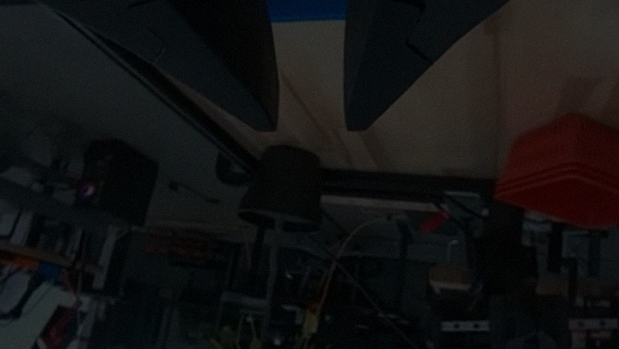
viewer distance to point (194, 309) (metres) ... 5.42
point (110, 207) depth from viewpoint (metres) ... 3.76
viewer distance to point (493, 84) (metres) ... 0.50
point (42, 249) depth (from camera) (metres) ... 3.53
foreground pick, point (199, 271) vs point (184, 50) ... point (184, 50)
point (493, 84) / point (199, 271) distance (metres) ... 5.26
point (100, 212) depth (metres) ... 3.74
